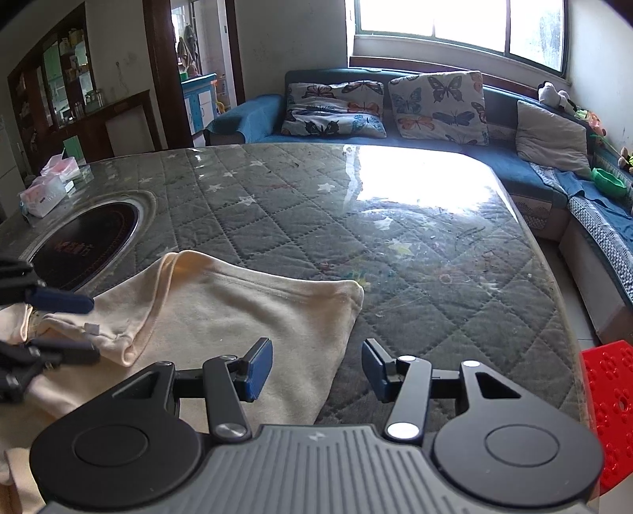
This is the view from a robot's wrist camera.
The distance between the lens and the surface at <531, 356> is 17.8 cm.
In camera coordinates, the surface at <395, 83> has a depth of 146.7 cm.
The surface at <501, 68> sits 167.0 cm from the camera.
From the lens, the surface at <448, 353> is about 19.0 cm away.
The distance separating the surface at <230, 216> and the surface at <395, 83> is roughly 167.6 cm.
